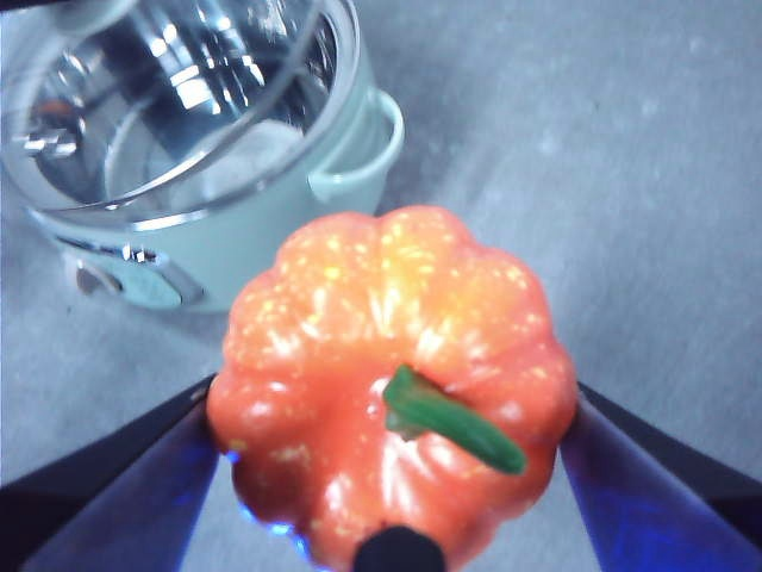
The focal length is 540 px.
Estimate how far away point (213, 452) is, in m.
0.104
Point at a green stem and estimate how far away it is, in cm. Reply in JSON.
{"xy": [453, 420], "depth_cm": 8.4}
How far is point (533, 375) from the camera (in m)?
0.095
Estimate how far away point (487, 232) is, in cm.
42.0
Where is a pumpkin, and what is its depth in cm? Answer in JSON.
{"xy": [393, 417], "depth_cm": 8.5}
